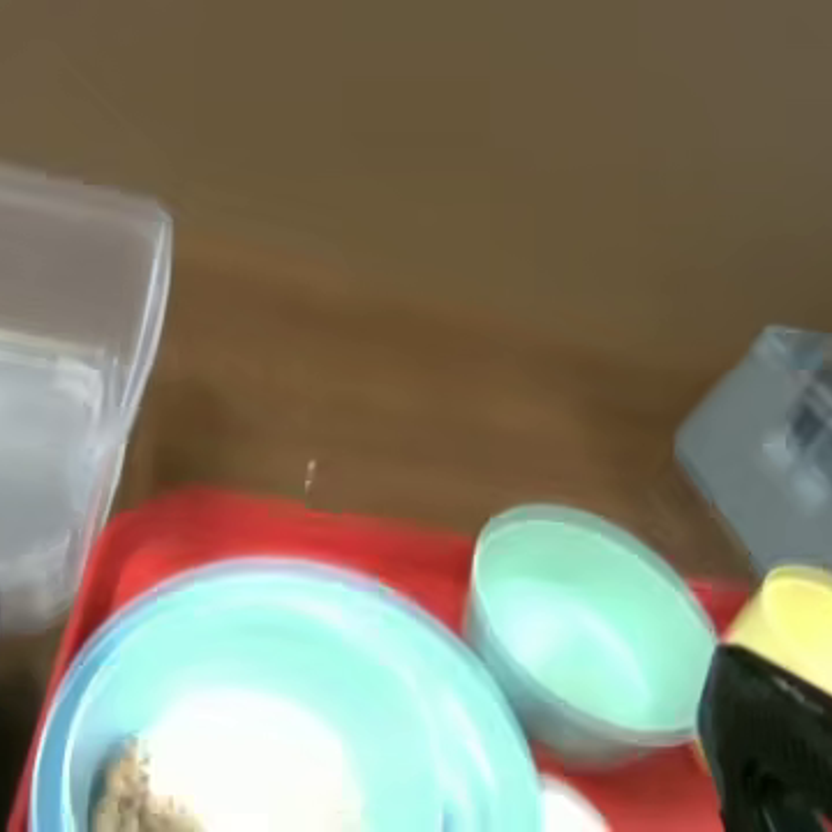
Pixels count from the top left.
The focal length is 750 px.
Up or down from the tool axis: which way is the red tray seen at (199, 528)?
down
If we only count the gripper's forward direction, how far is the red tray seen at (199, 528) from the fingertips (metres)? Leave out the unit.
0.23
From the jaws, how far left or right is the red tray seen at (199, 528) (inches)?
3 to the left
